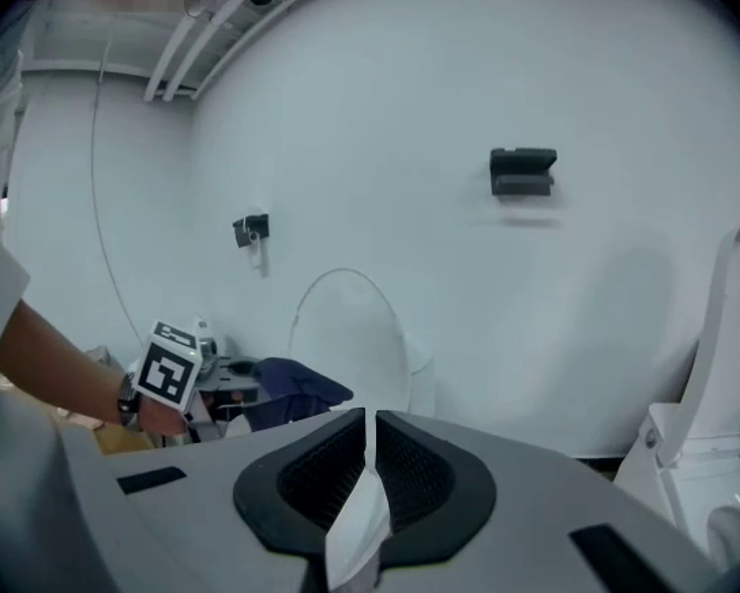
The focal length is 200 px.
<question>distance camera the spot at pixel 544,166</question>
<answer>40.3 cm.</answer>
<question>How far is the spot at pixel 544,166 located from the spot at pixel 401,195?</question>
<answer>42.3 cm.</answer>
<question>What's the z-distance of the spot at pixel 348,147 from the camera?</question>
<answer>66.5 cm.</answer>
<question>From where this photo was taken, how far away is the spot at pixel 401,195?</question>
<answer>62.0 cm.</answer>
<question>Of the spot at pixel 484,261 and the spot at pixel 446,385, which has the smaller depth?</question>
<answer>The spot at pixel 484,261.</answer>
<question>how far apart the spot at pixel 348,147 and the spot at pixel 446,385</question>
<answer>92.6 cm.</answer>
